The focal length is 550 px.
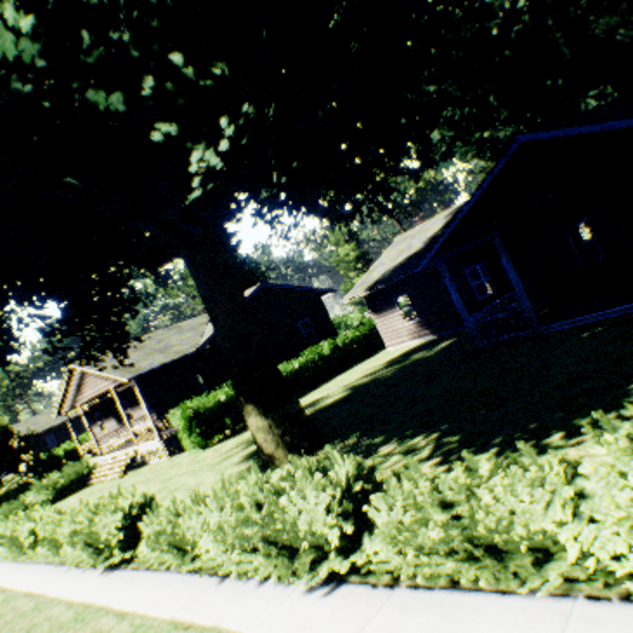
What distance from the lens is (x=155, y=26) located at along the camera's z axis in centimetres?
1036

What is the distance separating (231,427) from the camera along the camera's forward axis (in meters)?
26.7

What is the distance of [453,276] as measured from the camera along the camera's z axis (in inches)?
1036

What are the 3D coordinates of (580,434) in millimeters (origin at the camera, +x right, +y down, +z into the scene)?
(4303, 1929, 9351)

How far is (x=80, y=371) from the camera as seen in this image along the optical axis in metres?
31.2

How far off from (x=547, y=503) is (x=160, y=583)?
779 centimetres

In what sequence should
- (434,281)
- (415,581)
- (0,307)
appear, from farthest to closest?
(434,281) → (0,307) → (415,581)

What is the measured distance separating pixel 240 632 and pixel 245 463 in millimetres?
11129

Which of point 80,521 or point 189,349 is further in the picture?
point 189,349

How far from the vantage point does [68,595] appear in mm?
12436

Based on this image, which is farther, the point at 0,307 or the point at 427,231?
the point at 427,231

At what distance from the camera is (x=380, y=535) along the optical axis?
7465 millimetres

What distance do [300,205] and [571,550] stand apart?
8377 mm

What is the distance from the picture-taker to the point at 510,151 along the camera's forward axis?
642 inches

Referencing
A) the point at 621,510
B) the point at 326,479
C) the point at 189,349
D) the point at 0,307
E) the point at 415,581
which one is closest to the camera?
the point at 621,510

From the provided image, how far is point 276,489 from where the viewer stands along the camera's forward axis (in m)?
9.07

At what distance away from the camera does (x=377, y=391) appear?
69.1 ft

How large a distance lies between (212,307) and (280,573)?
9092 millimetres

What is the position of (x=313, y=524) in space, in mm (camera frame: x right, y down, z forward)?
(-69, 3046, 8203)

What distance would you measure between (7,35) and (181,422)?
18570 mm

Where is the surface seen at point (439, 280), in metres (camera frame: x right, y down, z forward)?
(5.87, -1.77, 26.99)

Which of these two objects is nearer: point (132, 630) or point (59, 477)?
point (132, 630)

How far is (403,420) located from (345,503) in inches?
301
